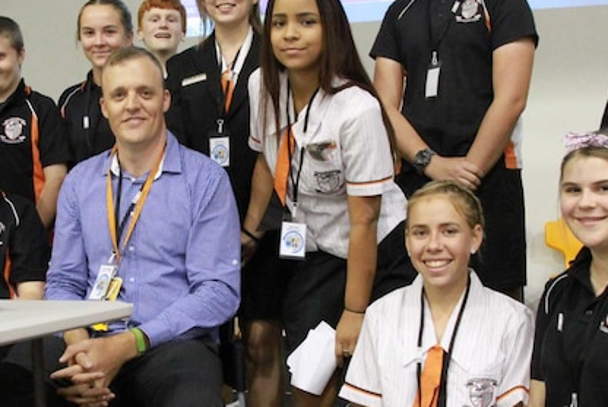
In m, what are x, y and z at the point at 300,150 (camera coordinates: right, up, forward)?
(-0.01, 0.13, 2.25)

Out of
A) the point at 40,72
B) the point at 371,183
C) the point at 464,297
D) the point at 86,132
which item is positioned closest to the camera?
the point at 464,297

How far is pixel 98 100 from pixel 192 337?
116 cm

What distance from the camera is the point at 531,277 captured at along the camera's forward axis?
4453mm

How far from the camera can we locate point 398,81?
2518 millimetres

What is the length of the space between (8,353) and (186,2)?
2923mm

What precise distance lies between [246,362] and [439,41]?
0.96m

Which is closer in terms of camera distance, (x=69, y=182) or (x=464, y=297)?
(x=464, y=297)

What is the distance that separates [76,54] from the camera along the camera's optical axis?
5.05m

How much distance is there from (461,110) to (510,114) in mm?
121

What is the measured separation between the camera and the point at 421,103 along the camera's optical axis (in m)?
2.43

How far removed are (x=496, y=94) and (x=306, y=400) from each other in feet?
2.88

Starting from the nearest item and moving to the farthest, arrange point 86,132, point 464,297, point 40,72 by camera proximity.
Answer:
1. point 464,297
2. point 86,132
3. point 40,72

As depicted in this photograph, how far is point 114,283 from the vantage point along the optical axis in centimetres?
206

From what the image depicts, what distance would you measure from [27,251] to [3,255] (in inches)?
2.3

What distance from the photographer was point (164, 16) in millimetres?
2996

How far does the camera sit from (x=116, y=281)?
2064 millimetres

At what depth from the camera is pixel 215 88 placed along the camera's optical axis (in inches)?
103

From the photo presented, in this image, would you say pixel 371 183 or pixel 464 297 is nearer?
pixel 464 297

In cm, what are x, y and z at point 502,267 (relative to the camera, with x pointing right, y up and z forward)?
(48, -16, 238)

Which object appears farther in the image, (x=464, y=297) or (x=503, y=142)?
(x=503, y=142)

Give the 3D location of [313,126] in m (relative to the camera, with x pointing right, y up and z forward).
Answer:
(0.02, 0.18, 2.23)

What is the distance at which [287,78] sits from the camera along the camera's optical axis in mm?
2318
